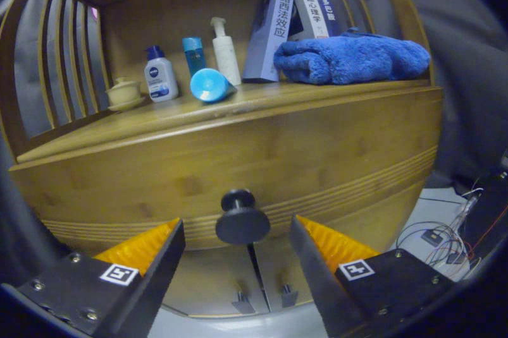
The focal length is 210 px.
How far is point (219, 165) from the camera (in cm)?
15.7
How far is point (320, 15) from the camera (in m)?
0.29
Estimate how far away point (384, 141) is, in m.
0.17
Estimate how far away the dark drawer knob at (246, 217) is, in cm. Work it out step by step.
Actual span ≈ 3.1 cm
Edges: (221, 217), (267, 217)
Span in pixels = 267 - 221 = 46 px
Depth = focal length · actual span / span in pixels = 210 · 3.1 / 46 = 14.2 cm
